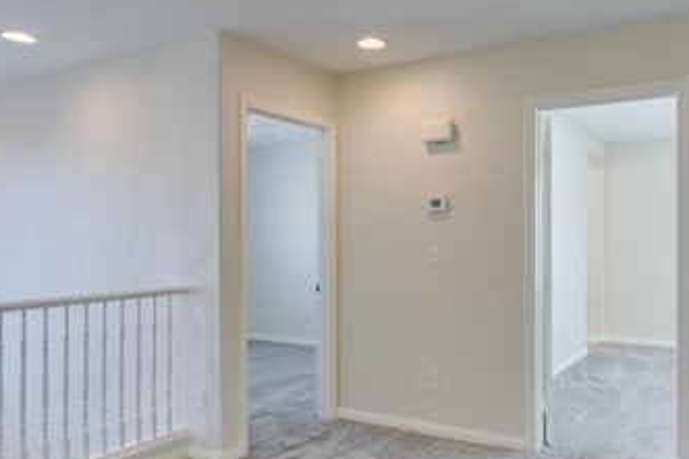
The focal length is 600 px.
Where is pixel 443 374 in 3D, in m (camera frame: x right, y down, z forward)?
(0.66, 0.94, 3.84)

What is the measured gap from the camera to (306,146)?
7574mm

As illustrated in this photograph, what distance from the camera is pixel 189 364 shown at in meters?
3.68

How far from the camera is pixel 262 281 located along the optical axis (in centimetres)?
807

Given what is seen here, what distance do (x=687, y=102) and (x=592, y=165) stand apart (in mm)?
4168

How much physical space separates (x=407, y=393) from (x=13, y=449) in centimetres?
320

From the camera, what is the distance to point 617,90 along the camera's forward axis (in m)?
3.19

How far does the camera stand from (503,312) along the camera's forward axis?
11.8ft

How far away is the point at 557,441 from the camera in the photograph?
3.61 metres

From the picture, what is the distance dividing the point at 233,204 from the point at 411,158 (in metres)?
1.20

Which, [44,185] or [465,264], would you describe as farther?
[44,185]

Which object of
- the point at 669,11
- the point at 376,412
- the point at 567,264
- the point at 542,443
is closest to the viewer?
the point at 669,11

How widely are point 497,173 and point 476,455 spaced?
169 centimetres

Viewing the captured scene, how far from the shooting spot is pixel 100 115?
4.27m

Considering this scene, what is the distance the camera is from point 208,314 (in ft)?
11.7

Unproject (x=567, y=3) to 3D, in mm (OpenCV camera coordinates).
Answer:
(1129, -1134, 2908)

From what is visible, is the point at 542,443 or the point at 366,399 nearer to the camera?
the point at 542,443

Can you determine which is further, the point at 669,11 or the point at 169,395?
the point at 169,395

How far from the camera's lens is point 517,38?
136 inches

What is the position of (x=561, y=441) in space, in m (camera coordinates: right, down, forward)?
(1.37, 1.33, 3.61)

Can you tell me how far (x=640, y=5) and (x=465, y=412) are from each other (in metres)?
2.55

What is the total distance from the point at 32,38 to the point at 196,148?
121 cm

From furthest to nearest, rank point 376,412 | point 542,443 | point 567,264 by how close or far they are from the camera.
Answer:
point 567,264 → point 376,412 → point 542,443
